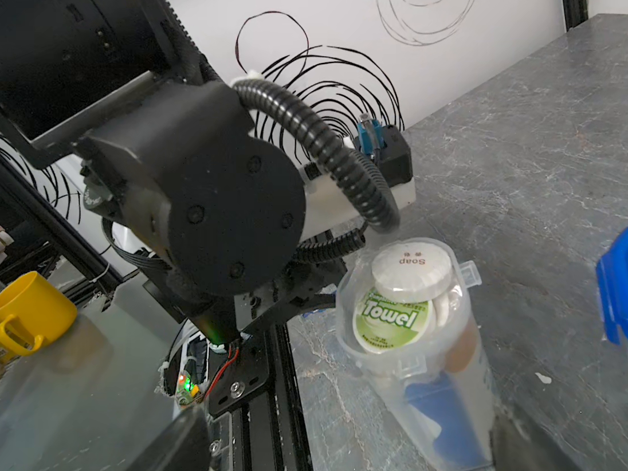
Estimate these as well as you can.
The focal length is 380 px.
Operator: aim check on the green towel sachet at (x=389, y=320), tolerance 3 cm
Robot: No.
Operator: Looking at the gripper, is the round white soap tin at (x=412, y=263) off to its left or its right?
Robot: Right.
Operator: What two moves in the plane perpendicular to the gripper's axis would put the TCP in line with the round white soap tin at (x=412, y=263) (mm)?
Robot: 31 mm to the right / 35 mm down.
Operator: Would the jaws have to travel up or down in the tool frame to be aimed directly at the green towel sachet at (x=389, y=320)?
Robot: Down.
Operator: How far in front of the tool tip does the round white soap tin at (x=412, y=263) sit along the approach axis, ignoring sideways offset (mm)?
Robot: 115 mm.
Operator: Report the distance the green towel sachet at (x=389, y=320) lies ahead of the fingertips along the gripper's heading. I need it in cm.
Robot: 9.4 cm.
